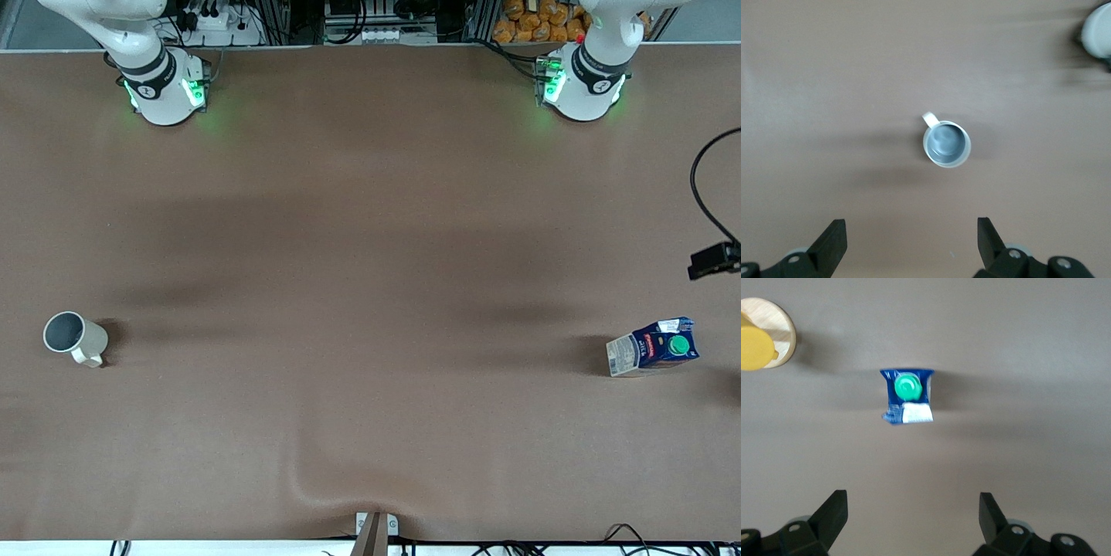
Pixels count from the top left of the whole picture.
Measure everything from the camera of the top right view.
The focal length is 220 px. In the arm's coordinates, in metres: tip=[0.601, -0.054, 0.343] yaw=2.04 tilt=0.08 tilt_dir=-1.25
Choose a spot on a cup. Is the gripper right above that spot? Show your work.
Cup: at (946, 144)
Where the gripper would land: (932, 155)
Error right in the picture ~ 0.030 m
Error up in the picture ~ 0.014 m
Picture right, in the arm's axes = (cos(yaw), sin(yaw)) = (cos(2.04), sin(2.04)) = (-0.452, 0.892)
Picture up, in the arm's axes = (-sin(yaw), cos(yaw)) = (-0.892, -0.452)
Move = error right * picture right + error up * picture up = 0.030 * (-0.452, 0.892) + 0.014 * (-0.892, -0.452) = (-0.026, 0.020) m
Goal = tip + move = (0.601, -0.054) + (-0.026, 0.020) = (0.575, -0.034) m
Length of the move = sqrt((-0.026)**2 + 0.020**2) = 0.033 m
Lined up (within 0.02 m)? 0.033 >= 0.02, so no
